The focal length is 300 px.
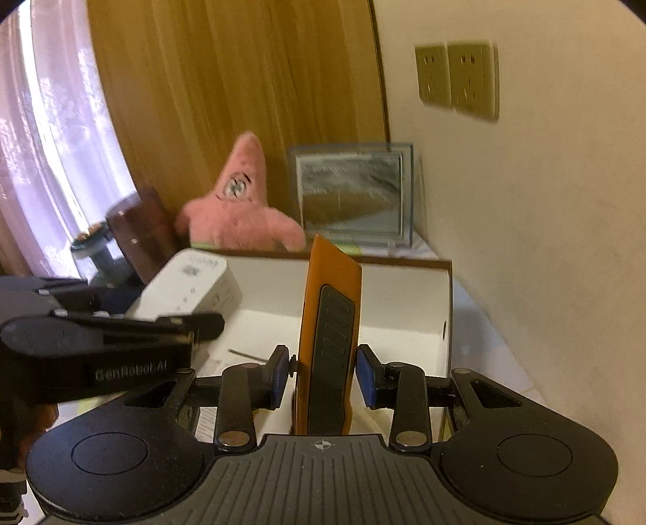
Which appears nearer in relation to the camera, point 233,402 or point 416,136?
point 233,402

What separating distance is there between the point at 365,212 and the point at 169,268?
370mm

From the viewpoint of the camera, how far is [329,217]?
0.535m

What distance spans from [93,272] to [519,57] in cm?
74.3

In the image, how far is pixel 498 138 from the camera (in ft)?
0.847

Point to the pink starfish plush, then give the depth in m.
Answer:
[242,210], 0.462 m

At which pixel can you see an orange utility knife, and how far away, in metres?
[329, 343], 0.132 metres

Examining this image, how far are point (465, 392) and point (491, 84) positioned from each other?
0.311 metres

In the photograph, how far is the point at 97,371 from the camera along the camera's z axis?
3.09 inches

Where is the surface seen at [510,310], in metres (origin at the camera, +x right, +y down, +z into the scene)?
(0.232, 0.036, 0.315)

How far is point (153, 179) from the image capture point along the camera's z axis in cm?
49.1

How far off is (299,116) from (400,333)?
1.332 ft

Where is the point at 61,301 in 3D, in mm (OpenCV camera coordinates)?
(-149, 12, 126)

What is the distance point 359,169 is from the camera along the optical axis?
1.562 feet

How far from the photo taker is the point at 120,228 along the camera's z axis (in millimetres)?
430

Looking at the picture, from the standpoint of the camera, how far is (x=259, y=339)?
412 millimetres

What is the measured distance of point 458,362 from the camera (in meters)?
0.329

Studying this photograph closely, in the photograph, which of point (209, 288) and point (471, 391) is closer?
point (471, 391)

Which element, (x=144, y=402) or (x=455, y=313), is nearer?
(x=144, y=402)
